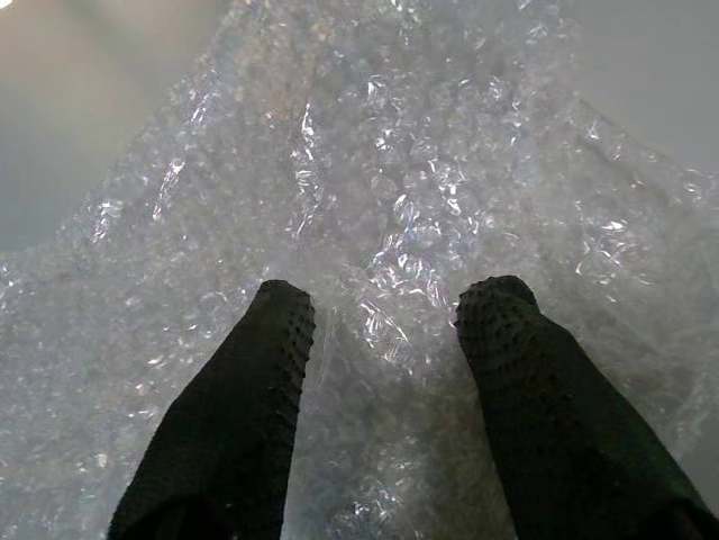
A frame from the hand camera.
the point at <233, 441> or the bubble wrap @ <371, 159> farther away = The bubble wrap @ <371, 159>.
